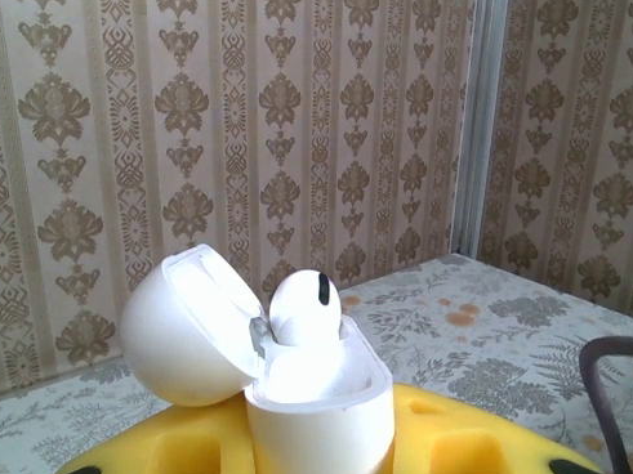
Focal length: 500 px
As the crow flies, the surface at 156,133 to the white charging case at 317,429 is 58.5 cm.
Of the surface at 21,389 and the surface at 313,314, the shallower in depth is the surface at 313,314.
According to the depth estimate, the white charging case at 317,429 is 6.2 cm from the camera.
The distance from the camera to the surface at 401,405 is 7.7 cm.
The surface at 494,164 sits 94.1 cm from the camera.
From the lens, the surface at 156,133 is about 59.5 cm away.
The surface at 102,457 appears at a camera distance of 6.3 cm.
